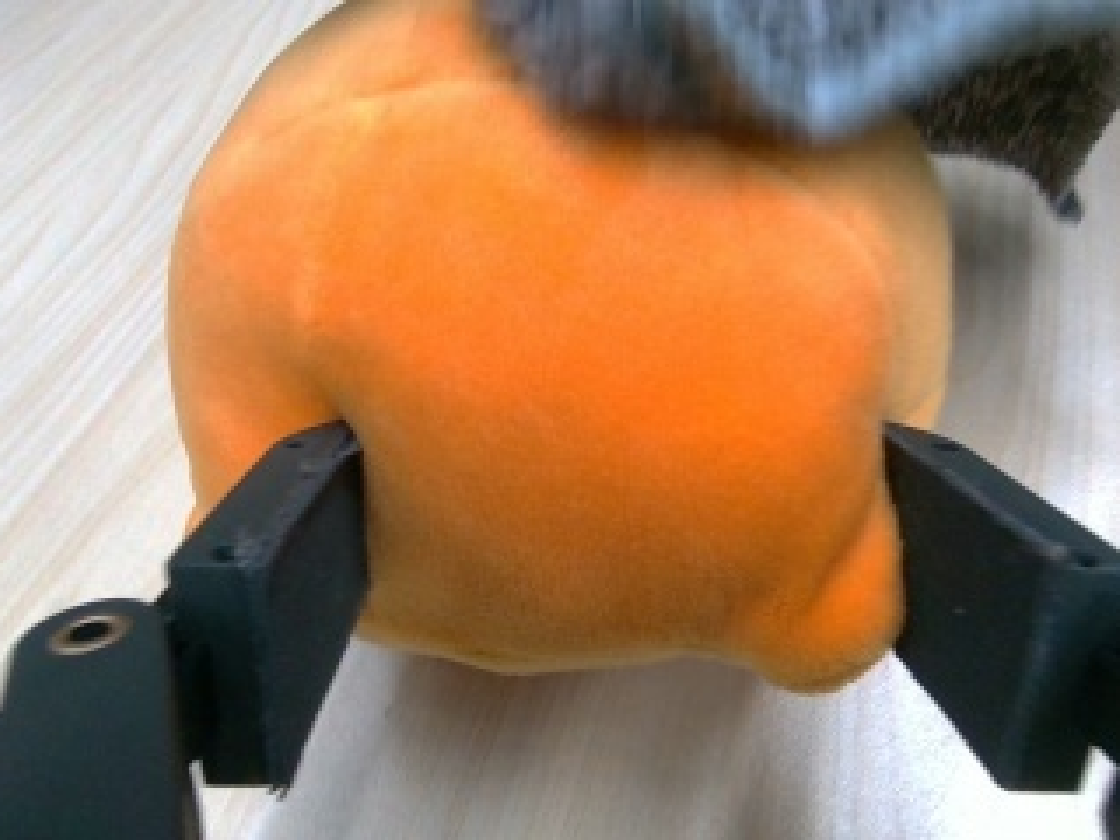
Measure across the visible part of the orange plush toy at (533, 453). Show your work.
Physical span ≈ 6.1 cm
Edge pixels: (493, 668), (595, 128)
Apparent span = √((595 - 493)² + (668 - 128)²) = 550 px
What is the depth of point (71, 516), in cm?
19.5
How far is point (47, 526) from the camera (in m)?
0.194
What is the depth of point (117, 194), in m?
0.284
